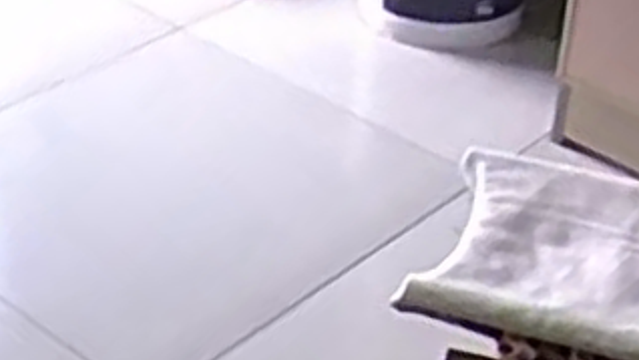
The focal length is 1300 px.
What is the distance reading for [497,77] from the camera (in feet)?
6.724

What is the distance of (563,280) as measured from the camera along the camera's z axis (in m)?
1.174

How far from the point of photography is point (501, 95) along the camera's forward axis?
2013mm

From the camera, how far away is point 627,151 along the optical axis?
1.888 m

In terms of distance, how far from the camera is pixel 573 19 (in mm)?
2191

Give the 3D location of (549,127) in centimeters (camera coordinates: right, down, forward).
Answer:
(34.5, -7.8, 195.6)

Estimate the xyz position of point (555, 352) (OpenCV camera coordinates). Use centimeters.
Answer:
(20.8, 15.2, 113.9)

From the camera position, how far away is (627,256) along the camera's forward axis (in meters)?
1.227

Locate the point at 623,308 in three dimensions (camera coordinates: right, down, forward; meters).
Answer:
(0.268, 0.113, 1.140)

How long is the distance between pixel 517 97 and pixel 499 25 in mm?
226

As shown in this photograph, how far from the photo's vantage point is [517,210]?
1.274 m

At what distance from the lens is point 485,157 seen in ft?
4.376

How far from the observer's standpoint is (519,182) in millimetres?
1298
